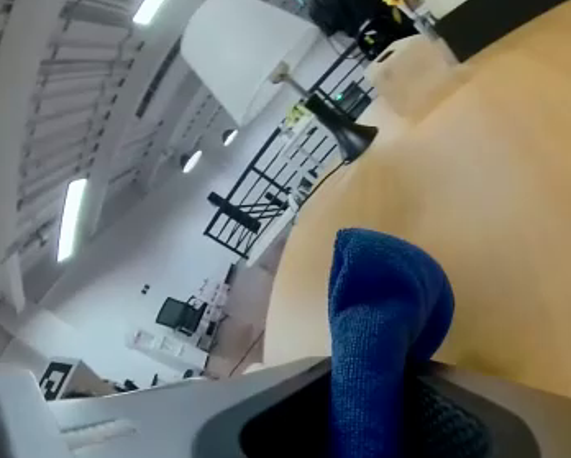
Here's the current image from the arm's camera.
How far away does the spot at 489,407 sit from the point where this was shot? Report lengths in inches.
That's 2 in.

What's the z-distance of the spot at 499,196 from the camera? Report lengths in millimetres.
Maybe 125 mm.

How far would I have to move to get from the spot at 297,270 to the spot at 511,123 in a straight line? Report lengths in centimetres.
The distance is about 33 cm.

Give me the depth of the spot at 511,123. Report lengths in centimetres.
Approximately 14 cm.

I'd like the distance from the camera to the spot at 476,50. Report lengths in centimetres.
About 26 cm from the camera.

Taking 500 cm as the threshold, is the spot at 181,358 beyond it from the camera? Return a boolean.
false

